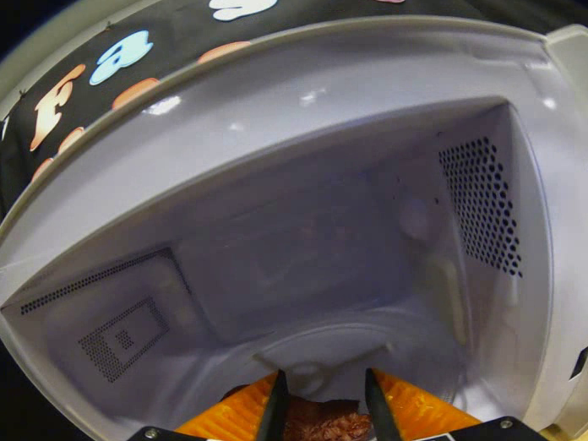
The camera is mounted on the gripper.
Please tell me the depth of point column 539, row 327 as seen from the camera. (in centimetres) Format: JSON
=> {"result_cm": 6.3}
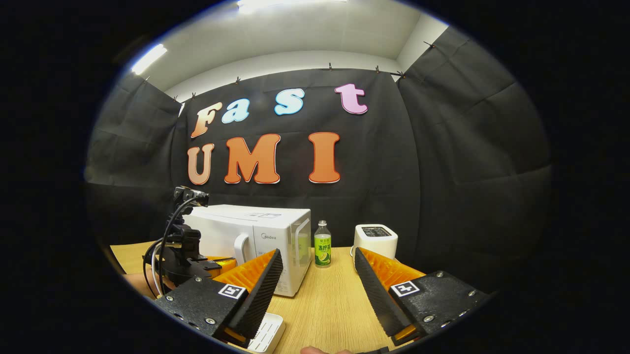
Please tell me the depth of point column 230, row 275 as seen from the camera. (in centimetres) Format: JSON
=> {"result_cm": 8.8}
